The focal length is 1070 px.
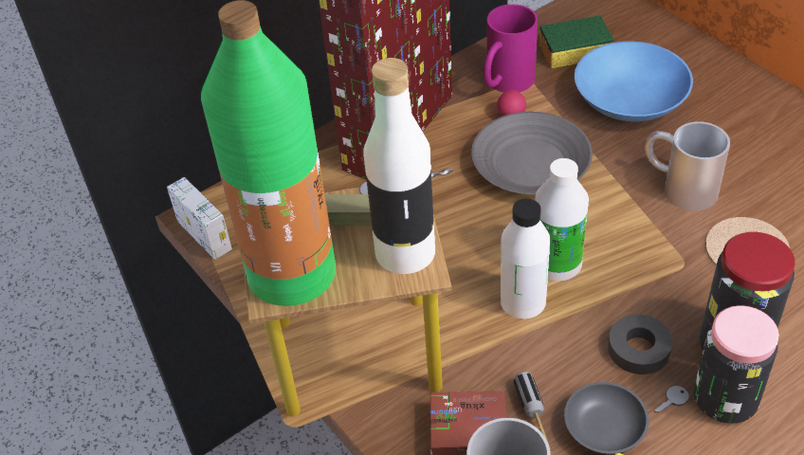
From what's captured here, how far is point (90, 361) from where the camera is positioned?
2387mm

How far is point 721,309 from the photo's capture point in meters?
1.11

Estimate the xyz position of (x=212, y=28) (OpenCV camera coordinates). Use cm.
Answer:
(-28.0, -29.4, 158.8)

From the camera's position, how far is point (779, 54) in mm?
1475

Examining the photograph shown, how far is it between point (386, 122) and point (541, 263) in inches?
12.92

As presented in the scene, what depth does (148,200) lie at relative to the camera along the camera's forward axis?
5.592ft

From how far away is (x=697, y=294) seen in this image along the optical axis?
1.25 metres

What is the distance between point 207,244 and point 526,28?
1.764 feet

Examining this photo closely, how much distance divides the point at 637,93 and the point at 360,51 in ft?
1.46

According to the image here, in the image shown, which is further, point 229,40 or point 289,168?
point 289,168

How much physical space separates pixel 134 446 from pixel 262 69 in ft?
5.14

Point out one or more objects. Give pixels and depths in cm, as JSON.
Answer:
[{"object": "bowl", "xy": [606, 418], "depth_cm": 113.7}]

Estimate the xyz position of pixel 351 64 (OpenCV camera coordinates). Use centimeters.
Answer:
(-6.0, -19.2, 126.6)

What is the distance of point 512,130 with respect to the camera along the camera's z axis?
1.44 m

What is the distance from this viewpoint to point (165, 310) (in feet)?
6.17

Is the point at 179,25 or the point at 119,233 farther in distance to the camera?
the point at 119,233

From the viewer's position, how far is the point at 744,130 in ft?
4.68

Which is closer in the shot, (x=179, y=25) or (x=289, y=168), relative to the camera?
(x=289, y=168)
